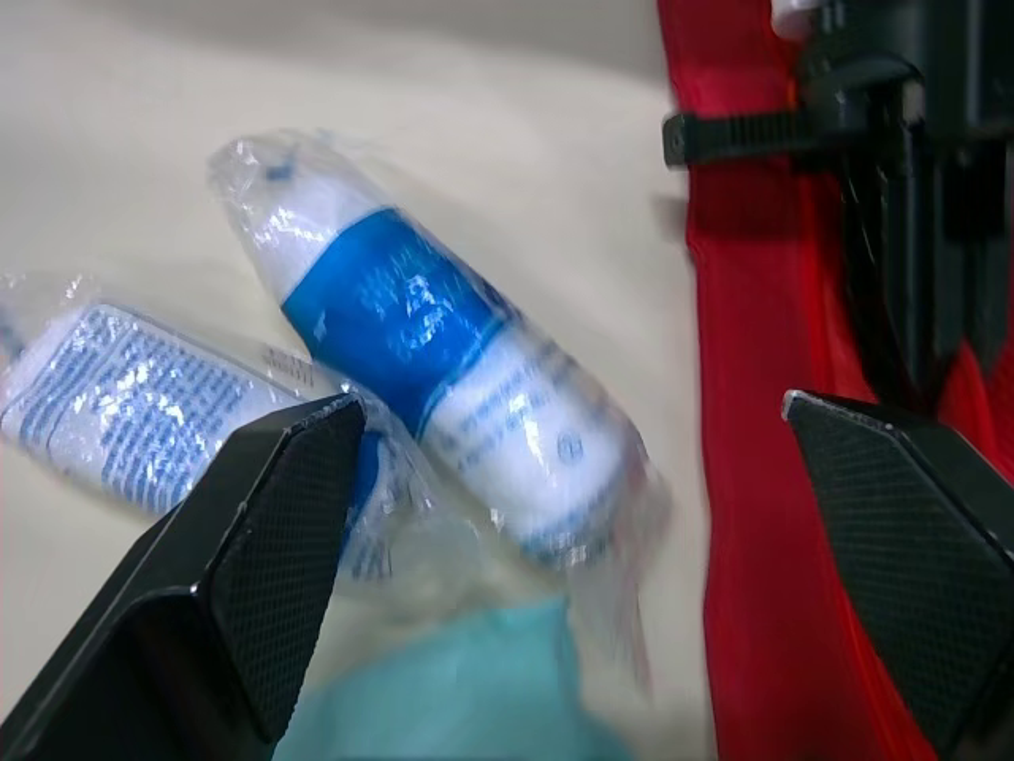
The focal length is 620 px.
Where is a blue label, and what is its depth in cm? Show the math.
Pixel: (388, 309)
Edge pixels: (321, 257), (466, 370)
Apparent size = sqrt((466 - 321)^2 + (370 - 257)^2) = 184 px
Real size ≈ 4.2 cm
Distance from the camera = focal length * real size / apparent size = 620 * 4.2 / 184 = 14.2 cm
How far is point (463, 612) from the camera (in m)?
0.137
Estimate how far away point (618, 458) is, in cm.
13.5
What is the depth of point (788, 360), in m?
0.180
